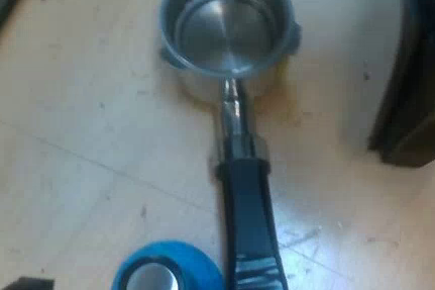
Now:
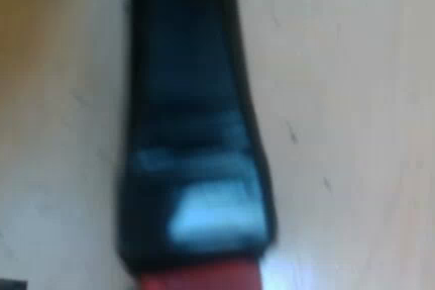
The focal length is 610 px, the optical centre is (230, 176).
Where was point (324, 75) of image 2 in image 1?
hidden
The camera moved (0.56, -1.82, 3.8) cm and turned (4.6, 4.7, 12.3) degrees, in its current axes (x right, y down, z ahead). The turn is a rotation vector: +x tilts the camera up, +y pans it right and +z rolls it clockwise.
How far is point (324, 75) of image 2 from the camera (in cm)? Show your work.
Same point in image 1: hidden, so can't triangulate
Depth by eye ≈ 28.7 cm
